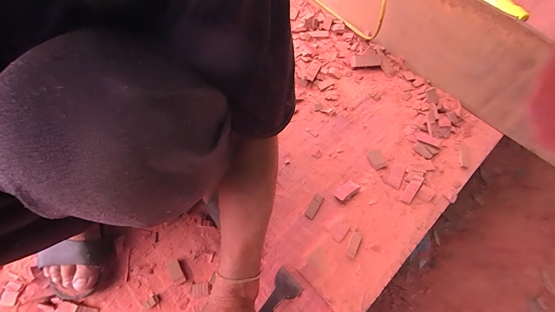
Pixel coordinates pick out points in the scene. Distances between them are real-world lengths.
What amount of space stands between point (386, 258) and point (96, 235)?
51.5 cm

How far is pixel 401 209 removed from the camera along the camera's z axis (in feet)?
1.68

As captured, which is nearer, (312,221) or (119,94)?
(119,94)

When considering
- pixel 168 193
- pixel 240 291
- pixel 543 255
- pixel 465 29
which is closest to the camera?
pixel 168 193

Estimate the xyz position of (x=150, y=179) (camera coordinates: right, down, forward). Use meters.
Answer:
(-0.065, 0.012, 0.133)

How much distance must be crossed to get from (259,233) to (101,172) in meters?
0.22

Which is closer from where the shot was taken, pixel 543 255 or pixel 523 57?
pixel 523 57

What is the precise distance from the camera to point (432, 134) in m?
0.59

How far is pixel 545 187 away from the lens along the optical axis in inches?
62.84

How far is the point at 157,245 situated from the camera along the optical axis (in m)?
0.48

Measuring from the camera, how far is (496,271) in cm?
136.8

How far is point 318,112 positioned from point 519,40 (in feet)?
1.31

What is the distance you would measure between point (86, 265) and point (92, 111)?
43.7 cm

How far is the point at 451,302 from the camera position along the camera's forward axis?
1288 mm

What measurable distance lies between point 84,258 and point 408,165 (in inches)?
24.57

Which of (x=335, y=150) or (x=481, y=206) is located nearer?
(x=335, y=150)

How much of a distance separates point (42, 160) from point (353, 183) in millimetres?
498

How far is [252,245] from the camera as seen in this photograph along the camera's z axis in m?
0.31

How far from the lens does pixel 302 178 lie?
54.7cm

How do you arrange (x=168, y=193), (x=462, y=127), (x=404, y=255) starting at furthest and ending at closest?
(x=462, y=127)
(x=404, y=255)
(x=168, y=193)

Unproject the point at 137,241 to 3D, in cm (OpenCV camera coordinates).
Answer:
(-26.0, 16.0, 48.2)

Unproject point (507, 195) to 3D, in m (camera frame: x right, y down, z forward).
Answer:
(1.432, 0.249, 1.610)

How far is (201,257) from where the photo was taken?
0.47m
